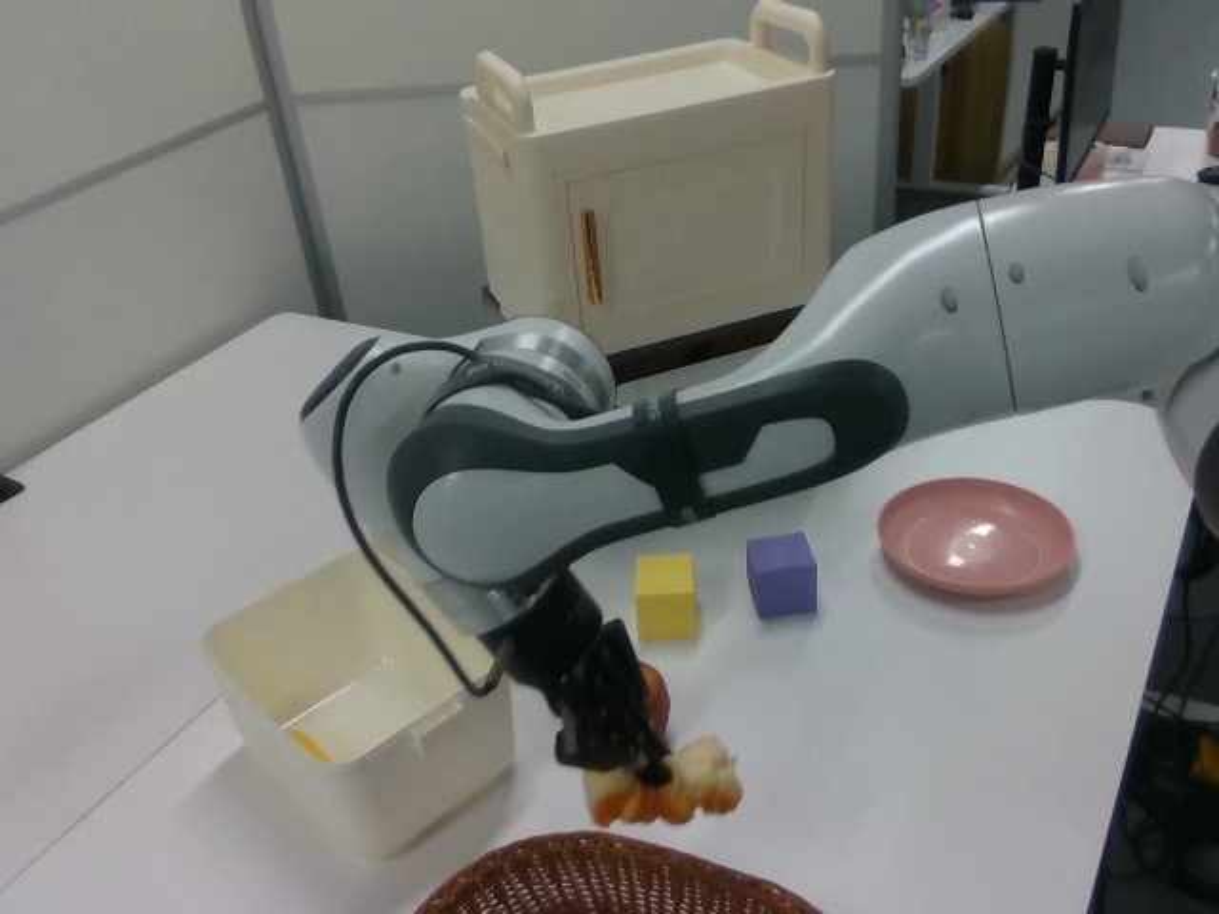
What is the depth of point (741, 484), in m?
0.557
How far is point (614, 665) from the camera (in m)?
0.776
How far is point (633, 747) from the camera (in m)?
0.766
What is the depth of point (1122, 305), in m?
0.528
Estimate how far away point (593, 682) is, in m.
0.753
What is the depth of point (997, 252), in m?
0.543
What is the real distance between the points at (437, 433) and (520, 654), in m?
0.212
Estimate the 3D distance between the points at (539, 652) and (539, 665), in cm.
1.0
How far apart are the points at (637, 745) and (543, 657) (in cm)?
10.3
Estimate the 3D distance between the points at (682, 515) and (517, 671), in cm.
22.2
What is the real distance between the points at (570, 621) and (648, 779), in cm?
14.6
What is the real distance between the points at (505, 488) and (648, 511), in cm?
7.0
